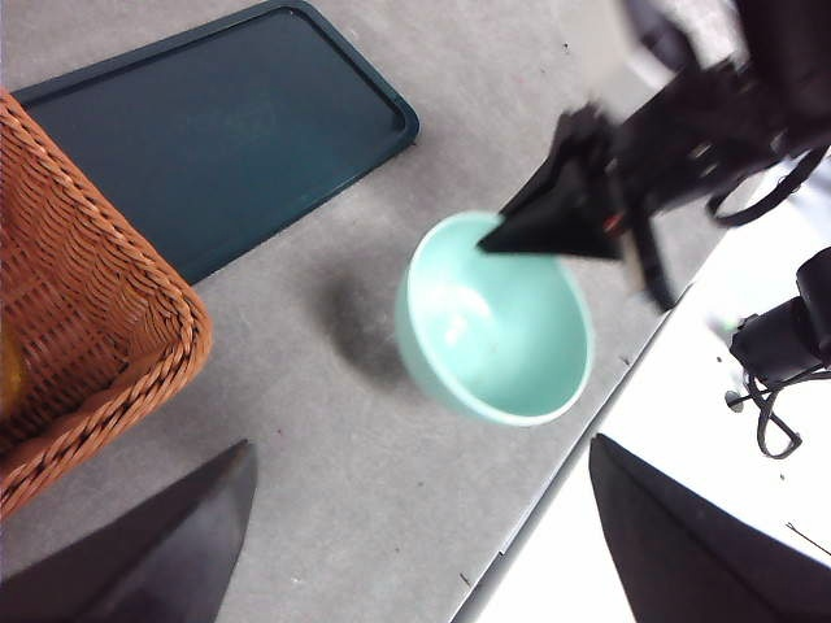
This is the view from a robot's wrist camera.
Q1. i need the depth for the bowl at pixel 495,338
I need it in centimetres. No need to be exact.
A1. 39 cm

Q2. How far to the left or right of where the gripper is pointing is the bowl at pixel 495,338? I need it in centimetres. No need to be exact.
A2. right 4 cm

